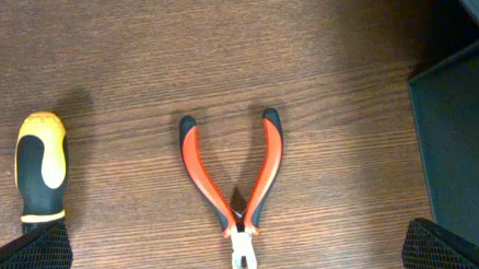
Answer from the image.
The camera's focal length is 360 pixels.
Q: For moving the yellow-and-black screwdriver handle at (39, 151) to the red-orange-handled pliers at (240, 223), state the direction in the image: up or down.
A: down
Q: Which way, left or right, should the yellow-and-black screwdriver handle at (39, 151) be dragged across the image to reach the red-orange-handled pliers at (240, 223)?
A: right
